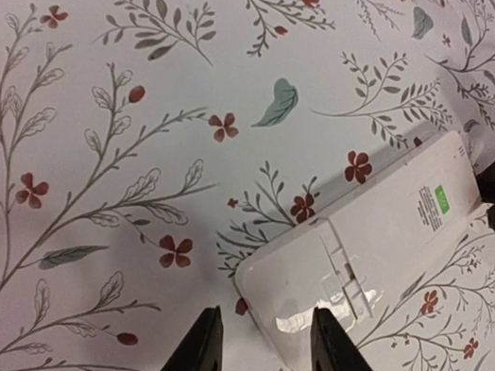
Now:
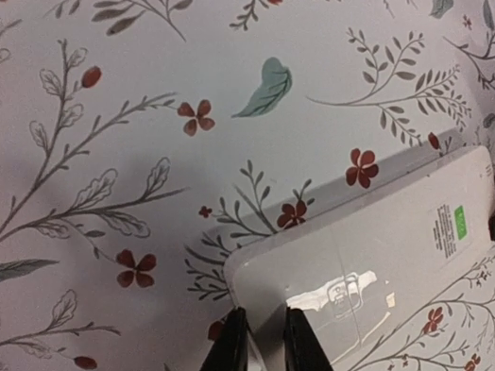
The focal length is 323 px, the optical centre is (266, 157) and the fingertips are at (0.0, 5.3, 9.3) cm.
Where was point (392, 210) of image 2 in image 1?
[381, 196]
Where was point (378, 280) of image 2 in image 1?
[374, 259]
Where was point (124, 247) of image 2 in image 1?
[166, 233]
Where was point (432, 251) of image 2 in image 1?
[420, 227]
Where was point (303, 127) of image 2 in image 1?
[308, 134]
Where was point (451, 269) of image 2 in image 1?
[439, 242]
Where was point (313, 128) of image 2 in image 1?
[316, 135]
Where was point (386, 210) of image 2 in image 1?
[376, 197]
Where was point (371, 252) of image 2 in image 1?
[367, 235]
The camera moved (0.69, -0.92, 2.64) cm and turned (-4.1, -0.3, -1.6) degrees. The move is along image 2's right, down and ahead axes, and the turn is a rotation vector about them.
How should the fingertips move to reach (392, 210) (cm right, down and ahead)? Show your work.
Match in image 1: (381, 196)
Lens distortion: small
Without the rotation = (381, 196) rotated by (4.1, 0.3, 1.6) degrees = (381, 176)
Parallax in y = 176 − 210 = -34 px
Pixels from centre = 176 − 157 = 19 px
Depth = (focal length × move down − pixels from centre × move ahead) ÷ parallax = (323 × (-0.92) − 19 × 2.64) ÷ (-34) = (-297.16 − 50.16) ÷ (-34) = -347.32 ÷ (-34) = 10.2 cm
Right of the camera ≈ 4.2 cm
Down from the camera ≈ 1.8 cm
Offset = (right, down, depth) − fingertips = (4.2, 1.8, 10.2) − (0.0, 5.3, 9.3) = (4.2, -3.5, 0.9) cm
If I closed now, would that point be between the fingertips? no
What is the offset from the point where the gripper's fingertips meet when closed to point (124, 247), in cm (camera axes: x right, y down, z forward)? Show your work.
Match in image 1: (166, 233)
Lens distortion: too large to triangulate
Estimated depth ≈ 9.4 cm
Right of the camera ≈ -4.6 cm
Down from the camera ≈ 2.9 cm
Offset = (right, down, depth) − fingertips = (-4.6, 2.9, 9.4) − (0.0, 5.3, 9.3) = (-4.6, -2.4, 0.1) cm
If I closed now, would that point be between the fingertips? no
